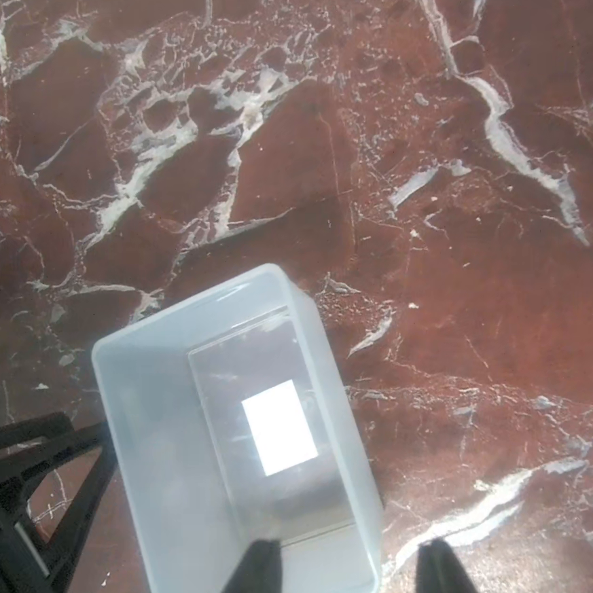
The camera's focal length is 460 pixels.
Would the white label go between two walls 0.05 meters apart?

Yes

In three-dimensional space, how far apart are the translucent storage box at (241, 453) and the white label at (277, 422) (m)? Use a full sentence.

The real-world distance between the translucent storage box at (241, 453) and the white label at (277, 422) is approximately 0.030 meters.

